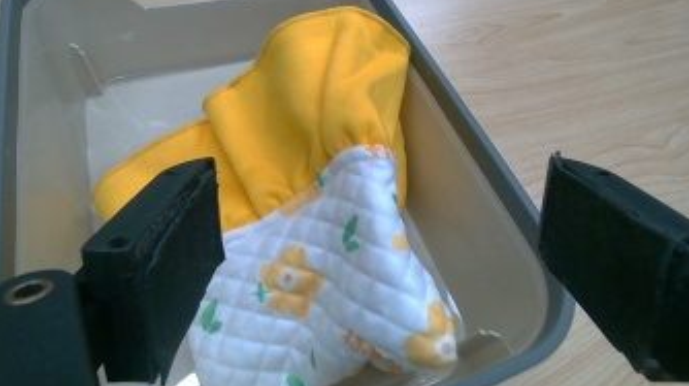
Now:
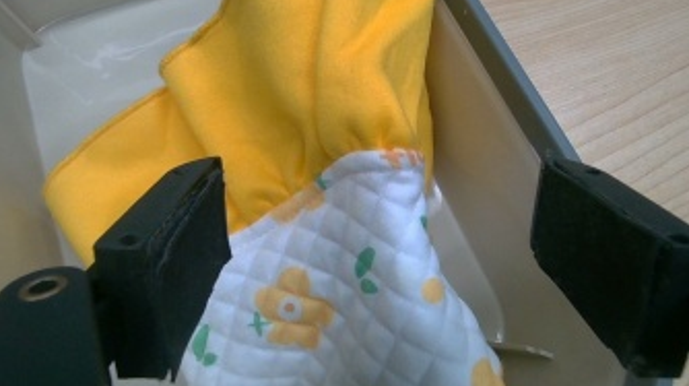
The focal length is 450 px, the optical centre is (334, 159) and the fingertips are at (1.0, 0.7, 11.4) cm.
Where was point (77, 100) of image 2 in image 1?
[124, 135]
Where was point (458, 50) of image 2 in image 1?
[427, 106]
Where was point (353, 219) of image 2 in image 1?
[343, 200]
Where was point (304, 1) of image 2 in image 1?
[317, 53]
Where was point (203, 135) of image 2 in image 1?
[231, 151]
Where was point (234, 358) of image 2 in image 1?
[237, 322]
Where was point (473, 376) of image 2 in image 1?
[429, 311]
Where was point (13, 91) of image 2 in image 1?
[77, 123]
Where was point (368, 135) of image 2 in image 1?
[357, 134]
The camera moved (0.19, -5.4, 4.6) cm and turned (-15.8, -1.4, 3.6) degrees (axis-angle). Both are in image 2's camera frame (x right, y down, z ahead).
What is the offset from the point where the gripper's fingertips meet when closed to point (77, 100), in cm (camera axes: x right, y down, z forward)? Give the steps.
In image 1: (124, 135)
Lens distortion: small
With the camera's turn undone = (124, 135) rotated by (15.8, 1.4, -3.6) degrees = (122, 20)
Shift in y = 20 - 100 = -80 px
Pixels from centre = 20 - 159 = -139 px
Depth = (focal length · move down - pixels from centre · move ahead) / shift = (450 · (-5.4) - (-139) · 4.6) / (-80) = (-2430 - (-639.4)) / (-80) = -1790.6 / (-80) = 22.4 cm
Right of the camera = (x - centre x) · depth / focal length = (77 - 334) · 22.4 / 450 = -12.8 cm
Down from the camera = (y - centre y) · depth / focal length = (100 - 159) · 22.4 / 450 = -2.9 cm
From the fingertips = (right, down, depth) - fingertips = (-12.8, -2.9, 22.4) - (1.0, 0.7, 11.4) = (-13.8, -3.6, 11.0) cm
Between the fingers? no
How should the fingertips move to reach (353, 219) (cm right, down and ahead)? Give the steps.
In image 1: (343, 200)
Lens distortion: small
With the camera's turn undone = (343, 200) rotated by (15.8, 1.4, -3.6) degrees = (353, 74)
Shift in y = 74 - 219 = -145 px
Pixels from centre = 74 - 159 = -85 px
Depth = (focal length · move down - pixels from centre · move ahead) / shift = (450 · (-5.4) - (-85) · 4.6) / (-145) = (-2430 - (-391)) / (-145) = -2039 / (-145) = 14.1 cm
Right of the camera = (x - centre x) · depth / focal length = (353 - 334) · 14.1 / 450 = 0.6 cm
Down from the camera = (y - centre y) · depth / focal length = (219 - 159) · 14.1 / 450 = 1.9 cm
From the fingertips = (right, down, depth) - fingertips = (0.6, 1.9, 14.1) - (1.0, 0.7, 11.4) = (-0.4, 1.2, 2.7) cm
Between the fingers? no
